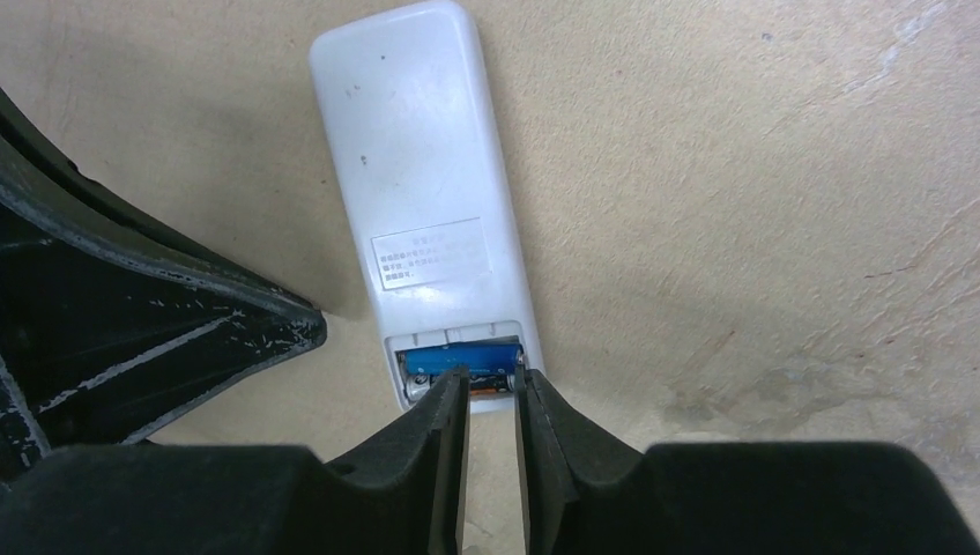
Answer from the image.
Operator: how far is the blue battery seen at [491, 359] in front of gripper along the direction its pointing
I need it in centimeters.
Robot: Roughly 1.5 cm
